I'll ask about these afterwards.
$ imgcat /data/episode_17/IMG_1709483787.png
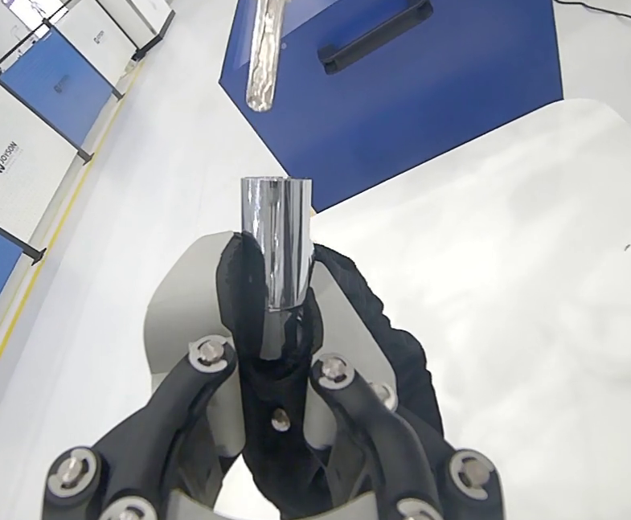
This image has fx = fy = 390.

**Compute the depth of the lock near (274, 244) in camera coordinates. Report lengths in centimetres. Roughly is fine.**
11 cm

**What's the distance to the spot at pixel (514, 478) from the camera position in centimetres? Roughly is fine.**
29 cm

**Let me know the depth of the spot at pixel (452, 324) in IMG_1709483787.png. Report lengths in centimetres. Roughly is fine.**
39 cm

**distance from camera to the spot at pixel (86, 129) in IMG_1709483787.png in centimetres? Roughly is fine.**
408 cm

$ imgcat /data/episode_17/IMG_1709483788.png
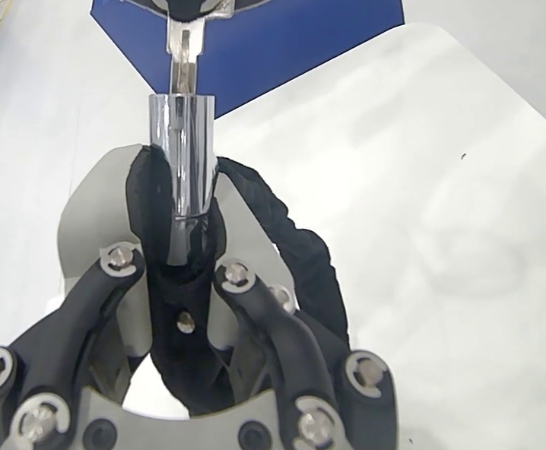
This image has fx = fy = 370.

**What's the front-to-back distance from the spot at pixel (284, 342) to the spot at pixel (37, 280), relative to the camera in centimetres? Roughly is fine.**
132 cm

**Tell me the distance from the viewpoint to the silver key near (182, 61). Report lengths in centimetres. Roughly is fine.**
10 cm

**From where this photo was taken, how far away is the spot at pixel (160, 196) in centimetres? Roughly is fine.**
10 cm

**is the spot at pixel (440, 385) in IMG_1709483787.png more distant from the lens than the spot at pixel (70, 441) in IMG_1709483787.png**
no

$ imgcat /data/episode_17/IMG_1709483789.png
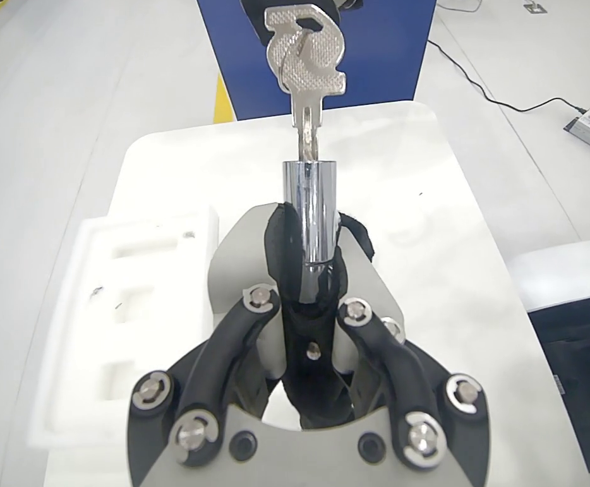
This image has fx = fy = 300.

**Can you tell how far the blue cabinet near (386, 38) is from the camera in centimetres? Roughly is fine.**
52 cm

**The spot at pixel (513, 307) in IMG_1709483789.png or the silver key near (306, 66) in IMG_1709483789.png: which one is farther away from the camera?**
the spot at pixel (513, 307) in IMG_1709483789.png

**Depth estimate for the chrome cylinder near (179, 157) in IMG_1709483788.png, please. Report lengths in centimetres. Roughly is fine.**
10 cm

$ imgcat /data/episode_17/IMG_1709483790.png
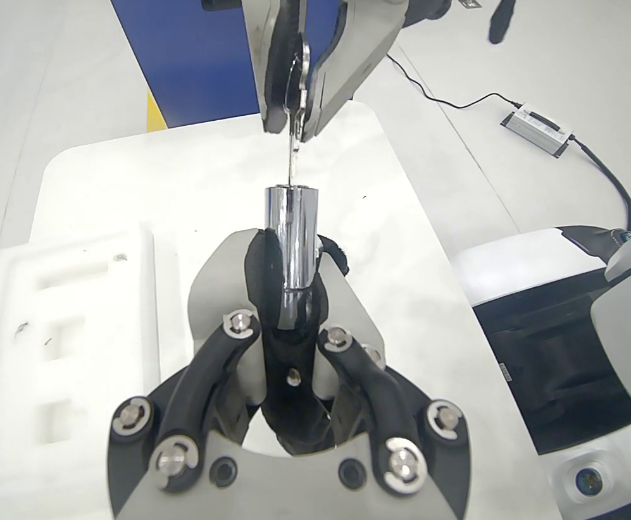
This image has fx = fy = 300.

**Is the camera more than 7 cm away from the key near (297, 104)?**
yes

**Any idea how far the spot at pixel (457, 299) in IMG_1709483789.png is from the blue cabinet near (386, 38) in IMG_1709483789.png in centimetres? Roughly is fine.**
47 cm

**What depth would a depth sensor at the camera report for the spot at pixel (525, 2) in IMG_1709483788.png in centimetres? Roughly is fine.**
120 cm

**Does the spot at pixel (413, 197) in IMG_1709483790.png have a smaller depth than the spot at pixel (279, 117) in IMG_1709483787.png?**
yes

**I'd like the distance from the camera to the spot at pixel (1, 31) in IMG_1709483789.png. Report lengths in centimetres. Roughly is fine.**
236 cm

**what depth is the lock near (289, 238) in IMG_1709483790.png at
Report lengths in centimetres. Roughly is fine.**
11 cm

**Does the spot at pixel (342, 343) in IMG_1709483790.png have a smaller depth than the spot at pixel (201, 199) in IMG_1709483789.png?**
yes

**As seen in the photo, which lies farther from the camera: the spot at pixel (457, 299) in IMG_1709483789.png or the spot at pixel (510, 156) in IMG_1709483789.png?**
the spot at pixel (510, 156) in IMG_1709483789.png

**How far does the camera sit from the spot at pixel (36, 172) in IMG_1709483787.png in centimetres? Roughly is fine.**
329 cm

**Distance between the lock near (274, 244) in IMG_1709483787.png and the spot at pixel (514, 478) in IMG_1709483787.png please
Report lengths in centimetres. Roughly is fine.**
30 cm

